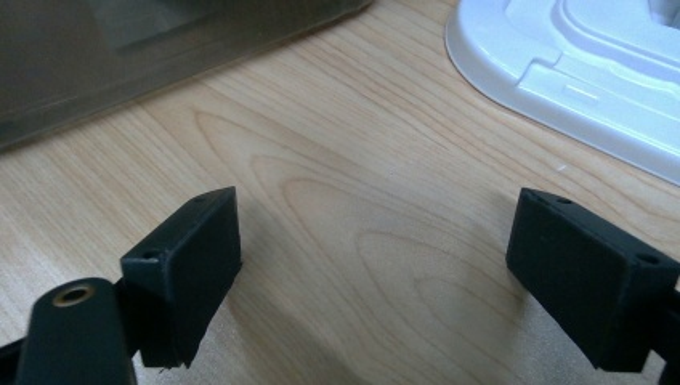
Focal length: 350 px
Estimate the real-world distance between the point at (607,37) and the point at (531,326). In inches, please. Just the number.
4.4
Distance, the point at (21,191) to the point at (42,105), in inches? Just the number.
1.3
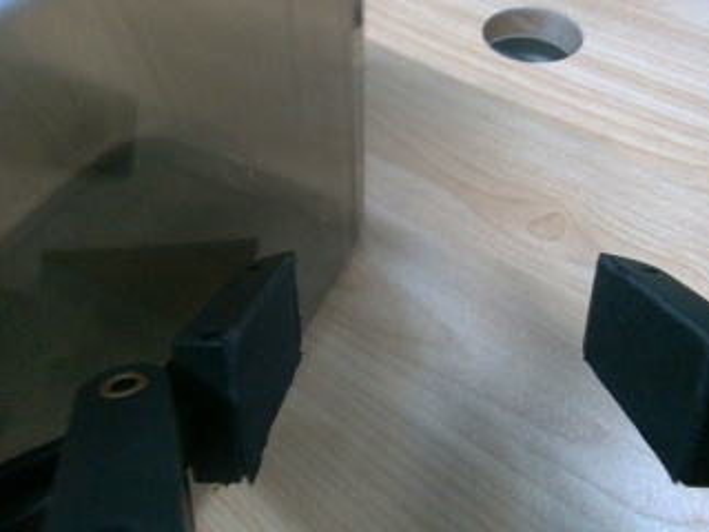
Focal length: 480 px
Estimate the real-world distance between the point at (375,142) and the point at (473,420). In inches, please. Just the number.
4.7
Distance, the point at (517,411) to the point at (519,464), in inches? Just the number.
0.6
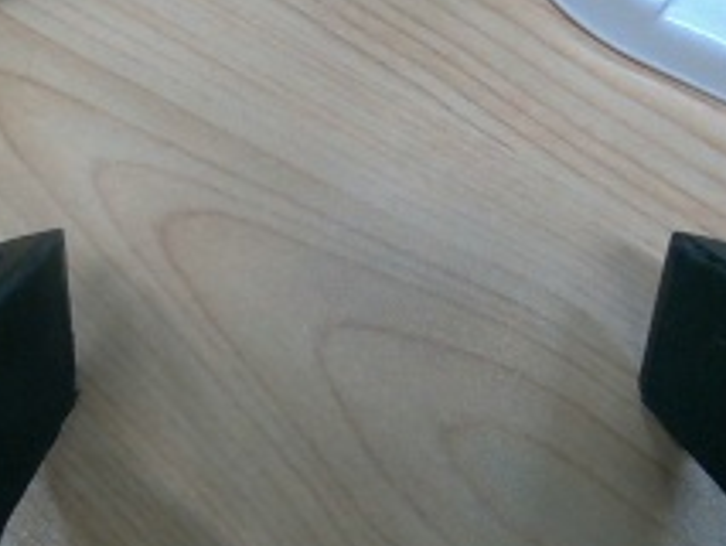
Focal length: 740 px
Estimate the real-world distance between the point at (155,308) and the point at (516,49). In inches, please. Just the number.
3.0
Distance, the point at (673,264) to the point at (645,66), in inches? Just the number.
2.3
